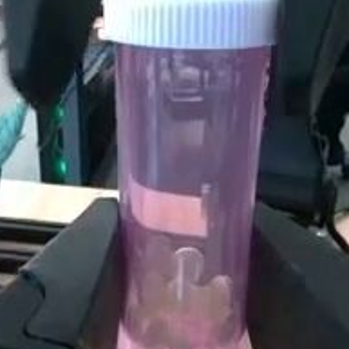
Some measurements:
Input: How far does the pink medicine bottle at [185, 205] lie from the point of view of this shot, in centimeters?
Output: 9.6 centimeters.
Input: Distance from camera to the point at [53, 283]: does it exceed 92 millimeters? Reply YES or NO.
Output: NO.
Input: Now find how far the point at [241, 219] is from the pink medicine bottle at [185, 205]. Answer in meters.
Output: 0.009 meters.
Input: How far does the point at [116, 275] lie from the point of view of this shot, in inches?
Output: 3.6 inches.
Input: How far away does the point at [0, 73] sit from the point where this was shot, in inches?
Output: 136.2 inches.
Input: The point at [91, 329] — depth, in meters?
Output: 0.066 meters.
